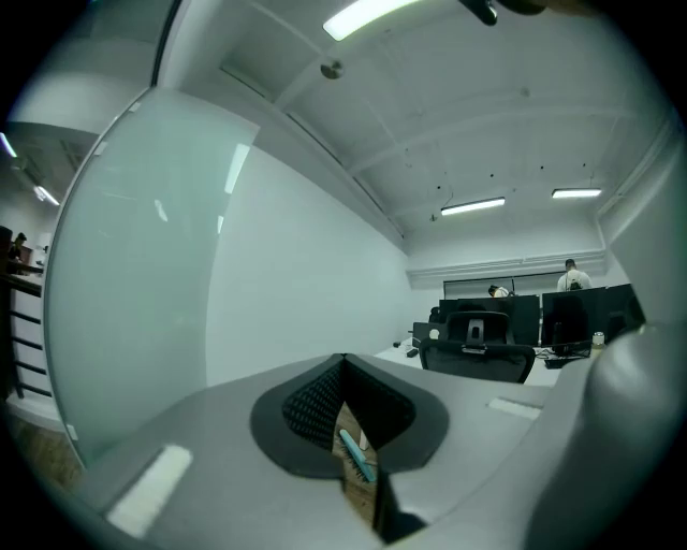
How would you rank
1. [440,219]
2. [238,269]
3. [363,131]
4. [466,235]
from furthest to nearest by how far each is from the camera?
1. [440,219]
2. [466,235]
3. [363,131]
4. [238,269]

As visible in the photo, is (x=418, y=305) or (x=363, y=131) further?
(x=418, y=305)

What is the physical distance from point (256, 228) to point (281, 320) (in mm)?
779

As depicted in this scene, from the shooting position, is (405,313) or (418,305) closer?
(405,313)

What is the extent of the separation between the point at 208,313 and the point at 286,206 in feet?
3.591

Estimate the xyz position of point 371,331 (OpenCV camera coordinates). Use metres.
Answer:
(0.435, 0.851, 2.321)

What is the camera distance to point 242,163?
896 millimetres

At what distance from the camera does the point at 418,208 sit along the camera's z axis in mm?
3142

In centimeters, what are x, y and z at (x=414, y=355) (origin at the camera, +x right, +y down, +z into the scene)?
(55.5, 62.0, 110.8)

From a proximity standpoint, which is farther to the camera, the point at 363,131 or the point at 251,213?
the point at 363,131

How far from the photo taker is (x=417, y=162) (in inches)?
88.39

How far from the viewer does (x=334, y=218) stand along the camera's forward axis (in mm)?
1938

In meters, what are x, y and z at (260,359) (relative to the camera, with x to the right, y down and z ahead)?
(-0.634, 0.651, 1.079)

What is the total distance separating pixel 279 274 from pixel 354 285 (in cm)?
106.8

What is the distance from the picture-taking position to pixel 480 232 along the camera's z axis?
3011 mm

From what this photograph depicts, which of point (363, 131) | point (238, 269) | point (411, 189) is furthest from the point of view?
point (411, 189)

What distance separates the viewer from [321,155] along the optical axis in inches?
81.85

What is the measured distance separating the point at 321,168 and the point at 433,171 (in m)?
1.931

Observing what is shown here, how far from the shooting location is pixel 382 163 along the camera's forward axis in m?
2.412

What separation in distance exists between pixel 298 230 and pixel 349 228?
86.0 cm

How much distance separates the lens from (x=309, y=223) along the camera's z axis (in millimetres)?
1611

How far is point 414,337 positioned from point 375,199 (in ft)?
9.240

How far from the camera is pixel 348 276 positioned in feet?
6.614
